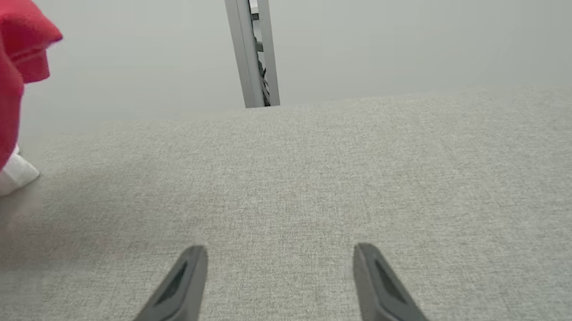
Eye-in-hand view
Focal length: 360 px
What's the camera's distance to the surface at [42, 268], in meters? 0.190 m.
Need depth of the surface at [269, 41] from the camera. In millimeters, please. 645 mm.
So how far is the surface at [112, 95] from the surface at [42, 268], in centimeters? 55.2 cm.
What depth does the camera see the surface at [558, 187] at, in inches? 8.5 in.
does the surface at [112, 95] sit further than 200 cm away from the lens No.
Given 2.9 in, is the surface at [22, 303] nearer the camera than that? No.
